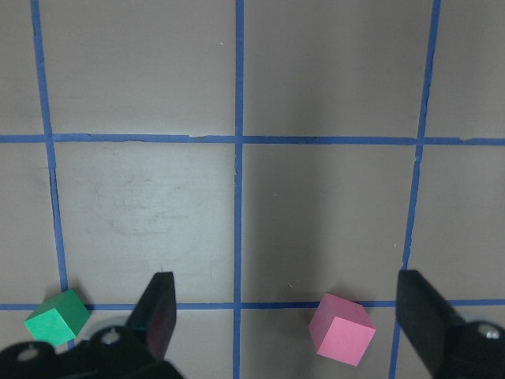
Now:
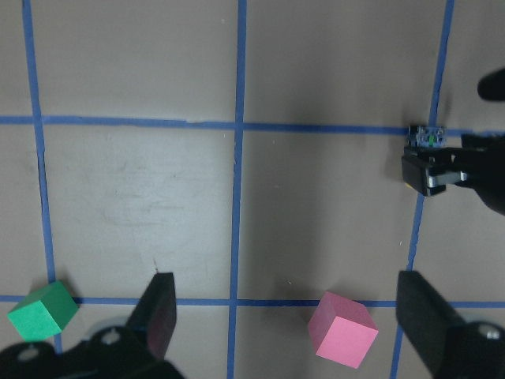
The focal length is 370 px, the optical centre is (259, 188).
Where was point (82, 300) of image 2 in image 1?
[93, 307]
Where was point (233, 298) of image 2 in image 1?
[237, 301]
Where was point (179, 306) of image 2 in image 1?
[185, 311]
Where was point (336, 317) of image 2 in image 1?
[335, 318]
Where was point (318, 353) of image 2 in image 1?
[319, 352]
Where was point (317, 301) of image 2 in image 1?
[317, 302]
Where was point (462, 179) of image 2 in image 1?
moved
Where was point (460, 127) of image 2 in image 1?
[448, 135]
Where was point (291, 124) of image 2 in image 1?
[288, 136]
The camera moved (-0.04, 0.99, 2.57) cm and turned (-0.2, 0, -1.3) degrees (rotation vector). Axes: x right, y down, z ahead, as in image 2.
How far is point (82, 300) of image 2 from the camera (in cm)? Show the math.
Same point in image 1: (93, 307)
Lens distortion: small
With the camera's turn undone = (93, 307) rotated by (0.2, 0, 1.3) degrees = (91, 302)
Disparity in x = 91 - 82 = 9 px, too small to triangulate
Depth by eye ~ 48.9 cm
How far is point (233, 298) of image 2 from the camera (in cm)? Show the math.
Same point in image 1: (237, 301)
Lens distortion: small
With the camera's turn undone = (237, 301) rotated by (0.2, 0, 1.3) degrees = (234, 299)
Disparity in x = 234 - 233 = 1 px, too small to triangulate
Depth by eye ~ 49.9 cm
